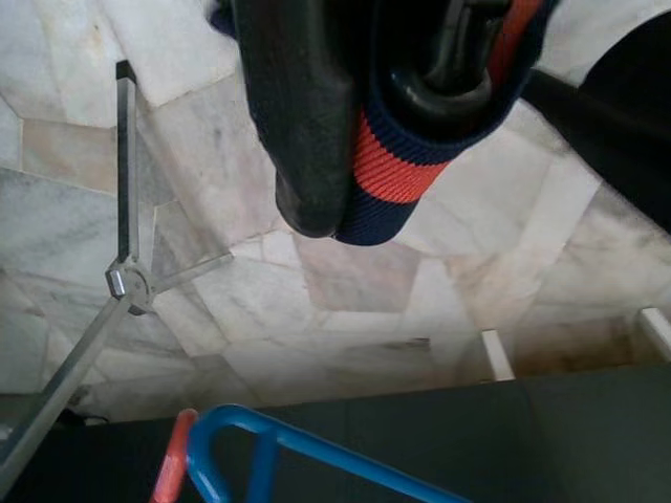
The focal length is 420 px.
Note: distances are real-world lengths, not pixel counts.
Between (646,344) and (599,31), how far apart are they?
848 millimetres

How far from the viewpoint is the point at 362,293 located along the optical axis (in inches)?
38.86

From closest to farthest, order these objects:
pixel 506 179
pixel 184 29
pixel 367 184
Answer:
1. pixel 367 184
2. pixel 184 29
3. pixel 506 179

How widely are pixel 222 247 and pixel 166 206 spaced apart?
0.14 meters

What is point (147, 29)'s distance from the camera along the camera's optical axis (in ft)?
2.11

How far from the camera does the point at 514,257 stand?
92.0cm

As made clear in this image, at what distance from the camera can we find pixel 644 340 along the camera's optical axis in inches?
43.01

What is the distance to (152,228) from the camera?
0.87 metres

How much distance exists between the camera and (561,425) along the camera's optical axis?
0.78 m

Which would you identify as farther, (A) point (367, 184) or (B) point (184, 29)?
(B) point (184, 29)

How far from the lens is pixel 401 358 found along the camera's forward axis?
1.14 metres

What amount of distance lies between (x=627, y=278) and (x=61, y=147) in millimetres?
1207

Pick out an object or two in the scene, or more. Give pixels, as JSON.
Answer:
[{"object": "dark hanger hook", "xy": [450, 63]}]

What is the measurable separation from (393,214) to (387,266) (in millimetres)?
864

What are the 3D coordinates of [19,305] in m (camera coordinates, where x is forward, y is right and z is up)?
(1.003, -0.759, -0.118)

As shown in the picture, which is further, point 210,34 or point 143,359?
point 143,359

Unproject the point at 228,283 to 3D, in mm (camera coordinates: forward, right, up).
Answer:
(962, -247, -62)

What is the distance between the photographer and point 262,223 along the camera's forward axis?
2.836ft
